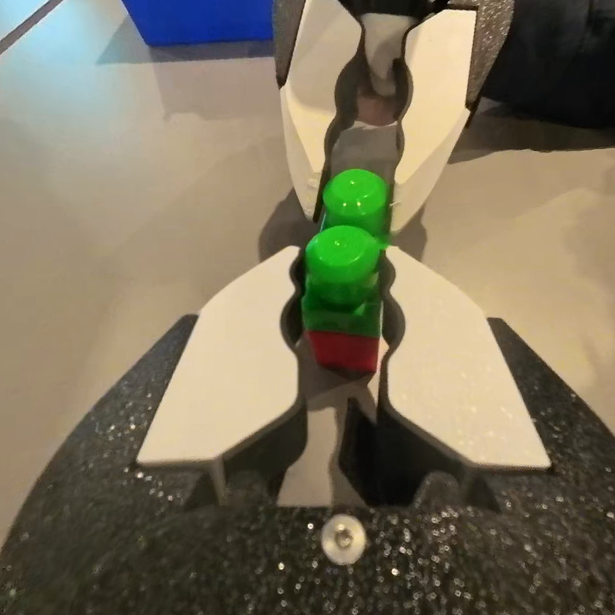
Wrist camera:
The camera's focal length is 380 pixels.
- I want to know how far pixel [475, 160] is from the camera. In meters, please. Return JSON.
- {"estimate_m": 0.254}
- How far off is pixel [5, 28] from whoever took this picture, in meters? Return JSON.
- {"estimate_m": 0.447}
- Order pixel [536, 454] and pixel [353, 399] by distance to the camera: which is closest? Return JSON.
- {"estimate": "pixel [536, 454]"}
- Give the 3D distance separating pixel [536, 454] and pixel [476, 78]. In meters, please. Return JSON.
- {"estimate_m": 0.139}
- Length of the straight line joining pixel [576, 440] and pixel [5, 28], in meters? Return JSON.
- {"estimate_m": 0.654}
